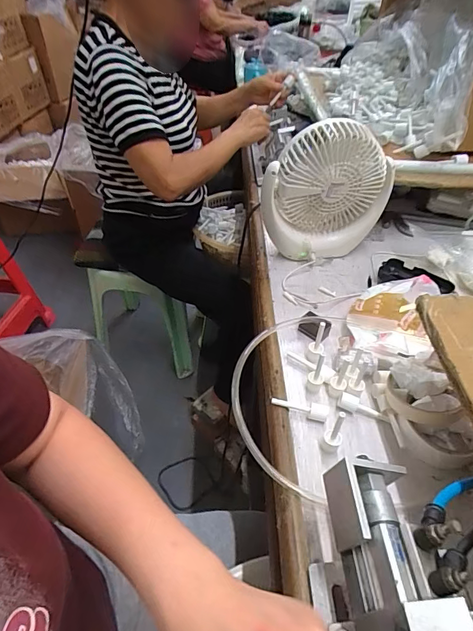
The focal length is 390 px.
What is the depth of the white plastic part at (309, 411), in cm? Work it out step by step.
Endpoints: (270, 401), (328, 415)
Actual size ~ 6.8 cm
Size in pixels = sqrt((328 - 270)**2 + (415 - 401)**2) = 60 px
Depth = focal length * actual size / size in pixels = 390 * 6.8 / 60 = 44.2 cm
